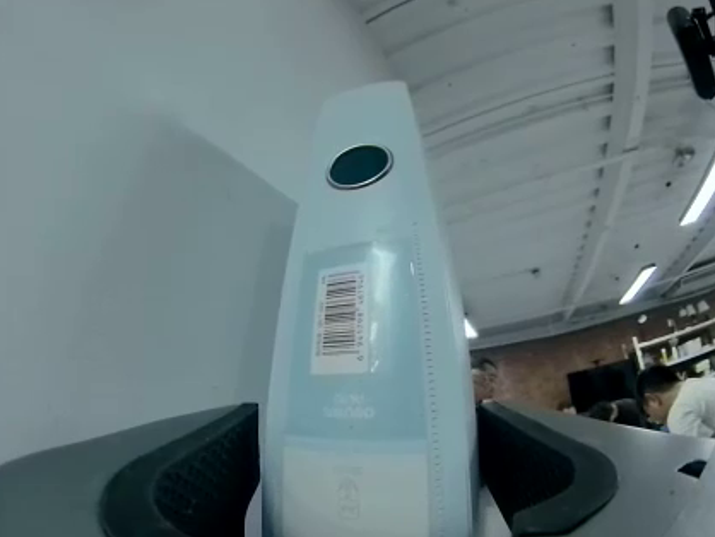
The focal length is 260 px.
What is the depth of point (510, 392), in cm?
430.1
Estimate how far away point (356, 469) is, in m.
0.070
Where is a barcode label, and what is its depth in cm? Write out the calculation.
Pixel: (341, 320)
Edges: (317, 319), (365, 319)
Apparent size = 365 - 317 = 48 px
Real size ~ 1.5 cm
Depth = focal length * real size / apparent size = 260 * 1.5 / 48 = 8.1 cm
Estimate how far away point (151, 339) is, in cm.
9.4
